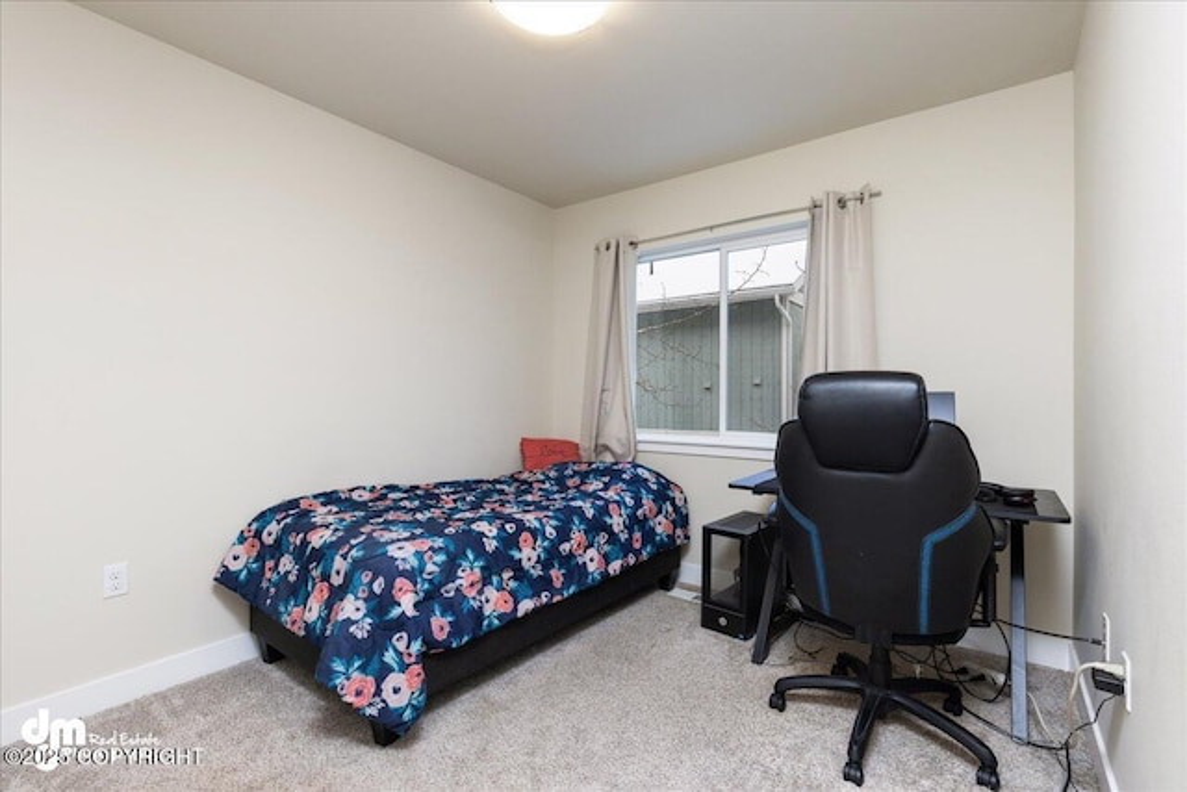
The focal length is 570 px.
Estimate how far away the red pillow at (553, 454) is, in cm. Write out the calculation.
Edge pixels: (520, 455), (579, 447)
Real span ≈ 37.6 cm
Span in the image = √((579 - 520)² + (455 - 447)²) = 60 px
Distance from the camera = focal length × real span / span in the image = 570 × 37.6 / 60 = 357.2 cm
